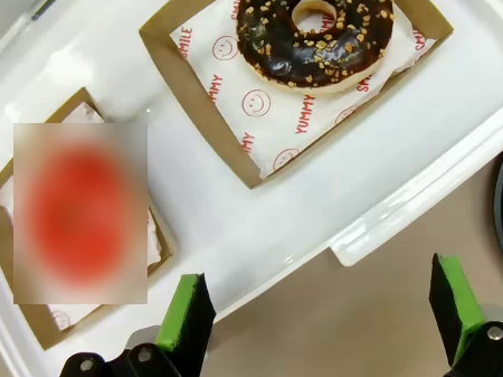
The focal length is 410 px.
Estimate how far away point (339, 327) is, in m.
0.227
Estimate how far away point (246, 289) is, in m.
0.229
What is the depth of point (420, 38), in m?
0.225
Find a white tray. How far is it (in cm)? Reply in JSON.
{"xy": [484, 86], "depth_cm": 22.1}
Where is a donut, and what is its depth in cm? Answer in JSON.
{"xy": [313, 62], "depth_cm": 21.0}
